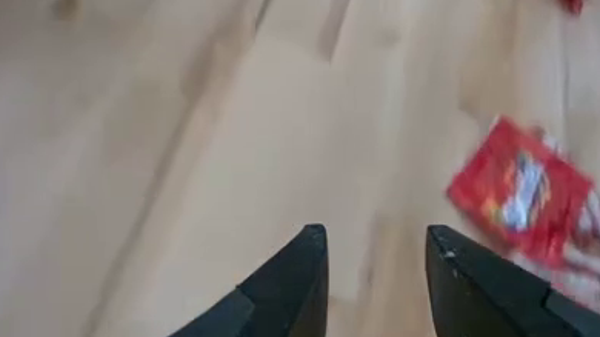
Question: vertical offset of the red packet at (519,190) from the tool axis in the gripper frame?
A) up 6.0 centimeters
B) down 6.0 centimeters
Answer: B)

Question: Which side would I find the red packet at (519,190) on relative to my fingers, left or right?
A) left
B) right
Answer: B)

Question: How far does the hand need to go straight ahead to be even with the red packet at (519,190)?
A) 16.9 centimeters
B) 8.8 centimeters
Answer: A)

